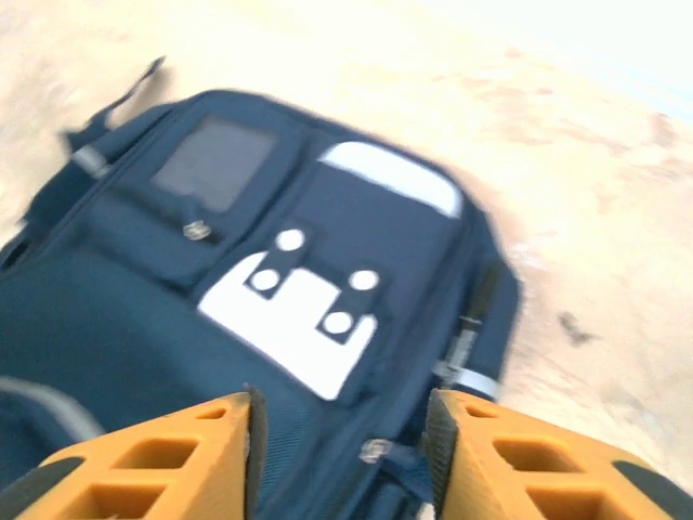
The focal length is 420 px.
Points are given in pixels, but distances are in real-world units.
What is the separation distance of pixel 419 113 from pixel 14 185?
418mm

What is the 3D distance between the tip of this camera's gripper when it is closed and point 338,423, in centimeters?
16.1

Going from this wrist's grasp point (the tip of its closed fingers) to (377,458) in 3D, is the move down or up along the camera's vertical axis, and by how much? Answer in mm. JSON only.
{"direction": "down", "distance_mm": 79}

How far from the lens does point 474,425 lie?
0.074 metres

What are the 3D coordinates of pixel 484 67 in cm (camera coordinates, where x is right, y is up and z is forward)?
(15.0, 21.0, 46.3)

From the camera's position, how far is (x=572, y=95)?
44.5 cm

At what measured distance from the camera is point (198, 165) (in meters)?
0.337

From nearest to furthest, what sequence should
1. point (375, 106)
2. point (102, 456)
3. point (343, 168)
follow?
1. point (102, 456)
2. point (343, 168)
3. point (375, 106)

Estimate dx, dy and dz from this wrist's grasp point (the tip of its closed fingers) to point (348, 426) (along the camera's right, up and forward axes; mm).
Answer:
(-1, -61, 149)

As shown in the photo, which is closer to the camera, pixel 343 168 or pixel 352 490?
pixel 352 490

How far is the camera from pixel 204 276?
0.298 m

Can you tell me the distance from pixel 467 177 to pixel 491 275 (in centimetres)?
14.4

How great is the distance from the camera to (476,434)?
7.1cm

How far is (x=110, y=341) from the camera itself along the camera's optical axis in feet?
0.900

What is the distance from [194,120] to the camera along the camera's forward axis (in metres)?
0.355

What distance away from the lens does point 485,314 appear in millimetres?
286

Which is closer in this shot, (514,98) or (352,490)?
(352,490)

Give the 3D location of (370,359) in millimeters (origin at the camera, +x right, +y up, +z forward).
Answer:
(14, -62, 262)

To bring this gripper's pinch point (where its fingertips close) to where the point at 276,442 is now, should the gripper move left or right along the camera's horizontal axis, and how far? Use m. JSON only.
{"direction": "left", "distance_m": 0.042}

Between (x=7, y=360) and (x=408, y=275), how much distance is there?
0.268 metres

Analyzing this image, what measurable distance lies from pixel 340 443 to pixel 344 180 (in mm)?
182

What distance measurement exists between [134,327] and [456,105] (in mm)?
367

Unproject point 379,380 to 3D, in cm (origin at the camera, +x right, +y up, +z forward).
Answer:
(1.9, -7.5, 25.8)

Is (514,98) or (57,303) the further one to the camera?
(514,98)

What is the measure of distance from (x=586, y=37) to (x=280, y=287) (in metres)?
0.472

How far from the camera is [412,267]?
28.9 cm

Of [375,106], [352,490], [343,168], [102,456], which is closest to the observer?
[102,456]
